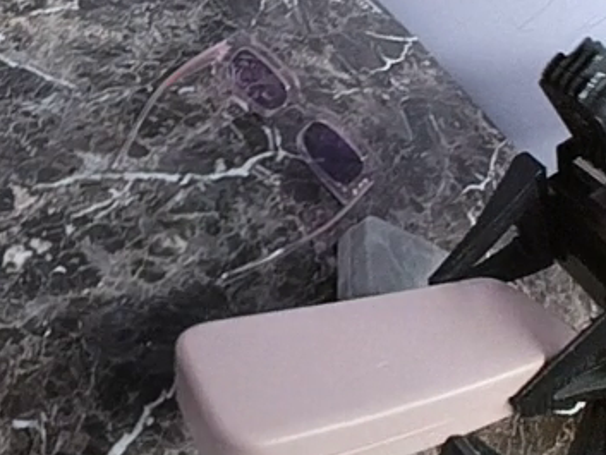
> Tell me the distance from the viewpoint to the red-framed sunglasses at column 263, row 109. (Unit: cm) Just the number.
44.1
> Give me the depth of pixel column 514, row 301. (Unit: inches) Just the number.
10.0
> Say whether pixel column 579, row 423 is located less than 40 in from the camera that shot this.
yes
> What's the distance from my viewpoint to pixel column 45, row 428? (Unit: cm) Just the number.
22.3
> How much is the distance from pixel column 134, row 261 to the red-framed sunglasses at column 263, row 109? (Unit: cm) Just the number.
18.7
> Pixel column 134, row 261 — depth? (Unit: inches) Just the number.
11.8
